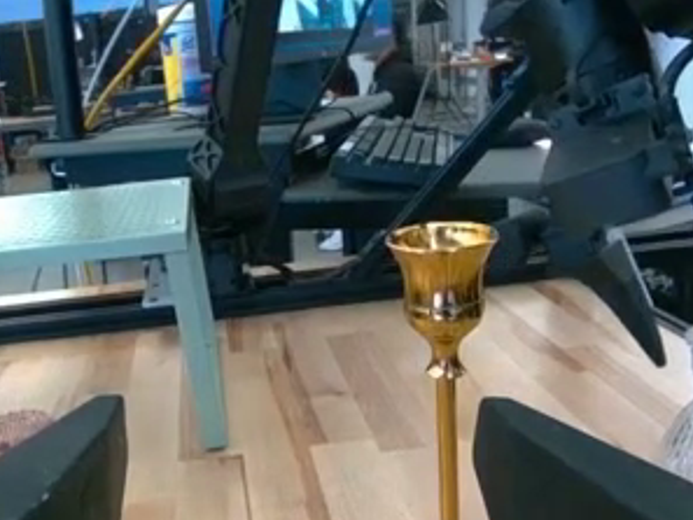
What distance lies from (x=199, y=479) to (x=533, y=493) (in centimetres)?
44.1

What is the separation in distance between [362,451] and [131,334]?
0.343m

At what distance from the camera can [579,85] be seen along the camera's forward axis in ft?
1.325

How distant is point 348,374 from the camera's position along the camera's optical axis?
25.36 inches

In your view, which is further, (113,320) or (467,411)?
(113,320)

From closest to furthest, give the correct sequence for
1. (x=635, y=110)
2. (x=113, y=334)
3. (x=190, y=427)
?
(x=635, y=110)
(x=190, y=427)
(x=113, y=334)

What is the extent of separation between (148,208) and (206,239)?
20.1 centimetres

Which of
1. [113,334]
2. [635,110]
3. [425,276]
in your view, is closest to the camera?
[425,276]

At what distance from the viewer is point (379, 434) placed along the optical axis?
1.792 ft

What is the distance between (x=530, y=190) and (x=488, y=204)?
0.151 ft

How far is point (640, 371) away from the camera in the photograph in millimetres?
629

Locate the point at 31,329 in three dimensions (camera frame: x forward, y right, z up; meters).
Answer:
(0.771, -0.338, -0.075)

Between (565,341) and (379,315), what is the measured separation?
0.585 ft

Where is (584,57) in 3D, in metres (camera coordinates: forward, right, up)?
(0.398, 0.115, 0.100)

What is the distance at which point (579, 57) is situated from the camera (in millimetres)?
399

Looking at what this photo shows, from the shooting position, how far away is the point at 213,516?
1.500 ft

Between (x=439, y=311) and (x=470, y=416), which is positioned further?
(x=470, y=416)

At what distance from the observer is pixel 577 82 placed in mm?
405

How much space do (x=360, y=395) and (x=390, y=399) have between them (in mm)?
25

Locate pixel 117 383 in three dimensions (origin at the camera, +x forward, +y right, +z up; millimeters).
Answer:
(636, -200, -108)

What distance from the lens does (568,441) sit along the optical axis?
0.091 metres

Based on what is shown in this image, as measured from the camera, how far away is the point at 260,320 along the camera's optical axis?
30.75 inches

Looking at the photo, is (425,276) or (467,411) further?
(467,411)
